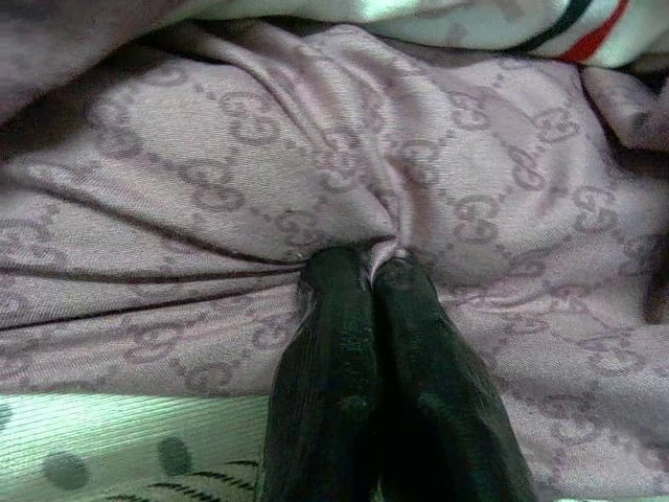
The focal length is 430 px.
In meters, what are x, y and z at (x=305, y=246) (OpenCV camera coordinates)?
(-0.007, 0.000, 0.094)

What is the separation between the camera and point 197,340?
0.295ft

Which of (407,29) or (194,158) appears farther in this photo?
(407,29)

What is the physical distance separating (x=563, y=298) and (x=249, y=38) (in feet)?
0.305

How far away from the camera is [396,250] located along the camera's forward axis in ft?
0.312

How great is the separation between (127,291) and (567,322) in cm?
9.9

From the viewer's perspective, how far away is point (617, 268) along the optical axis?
100mm

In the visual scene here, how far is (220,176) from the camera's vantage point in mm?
83

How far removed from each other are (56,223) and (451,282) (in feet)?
0.275

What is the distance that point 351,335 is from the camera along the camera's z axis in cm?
6.6

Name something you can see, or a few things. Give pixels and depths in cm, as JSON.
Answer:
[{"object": "blanket", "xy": [313, 157], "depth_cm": 8.6}]

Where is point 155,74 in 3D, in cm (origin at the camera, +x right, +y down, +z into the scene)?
(-3.6, -3.4, 8.3)

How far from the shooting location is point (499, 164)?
0.312ft

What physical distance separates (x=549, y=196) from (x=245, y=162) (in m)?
0.068

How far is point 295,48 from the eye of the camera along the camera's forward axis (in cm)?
9.0

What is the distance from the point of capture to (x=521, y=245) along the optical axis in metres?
0.094
